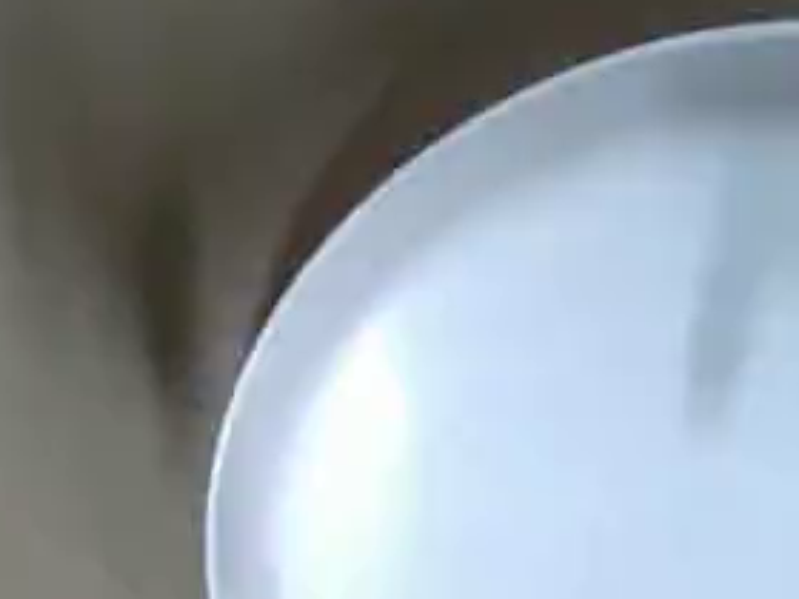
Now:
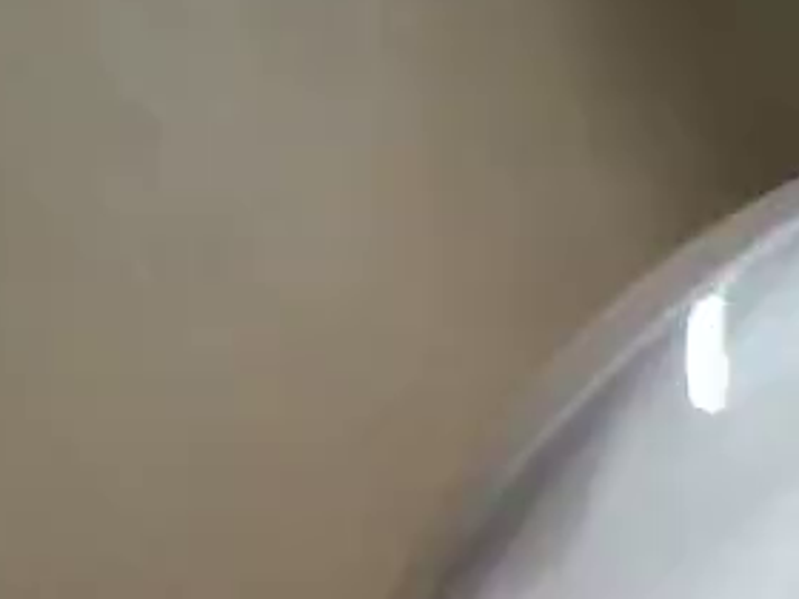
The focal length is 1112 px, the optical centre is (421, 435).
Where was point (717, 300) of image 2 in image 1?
moved
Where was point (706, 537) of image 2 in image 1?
out of view
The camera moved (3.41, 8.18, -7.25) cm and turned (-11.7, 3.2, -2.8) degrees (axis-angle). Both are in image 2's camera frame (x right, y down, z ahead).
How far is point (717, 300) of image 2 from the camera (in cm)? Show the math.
Same point in image 1: it moved, so can't triangulate
Estimated depth ≈ 15.0 cm
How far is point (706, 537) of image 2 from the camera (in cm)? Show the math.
Same point in image 1: out of view, so can't triangulate
Estimated depth ≈ 18.2 cm
